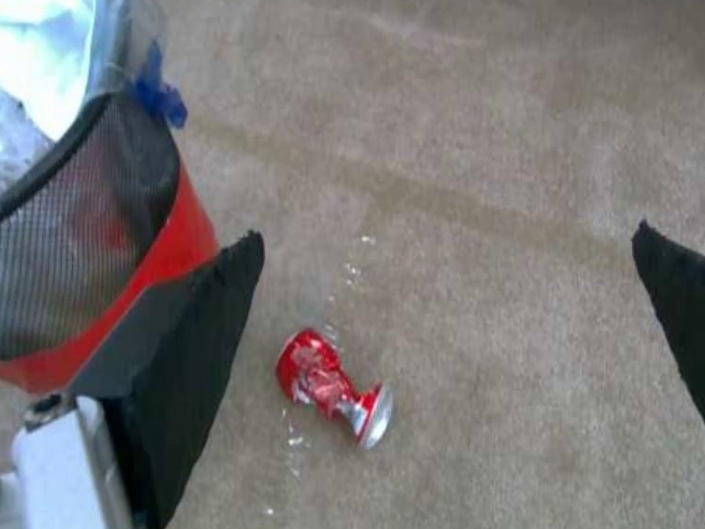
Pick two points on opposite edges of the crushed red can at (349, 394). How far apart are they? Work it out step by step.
True span ≈ 11.7 cm
Edge pixels: (282, 351), (389, 421)
Span in pixels = √((389 − 282)² + (421 − 351)²) = 128 px
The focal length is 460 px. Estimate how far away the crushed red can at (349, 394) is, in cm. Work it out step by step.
Depth = focal length × true span / span in pixels = 460 × 11.7 / 128 = 42.0 cm
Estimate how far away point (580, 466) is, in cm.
44.1
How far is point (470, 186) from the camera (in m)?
0.649
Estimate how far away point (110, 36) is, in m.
0.279
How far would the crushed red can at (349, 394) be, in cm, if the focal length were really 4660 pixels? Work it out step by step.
Depth = focal length × true span / span in pixels = 4660 × 11.7 / 128 = 426.0 cm
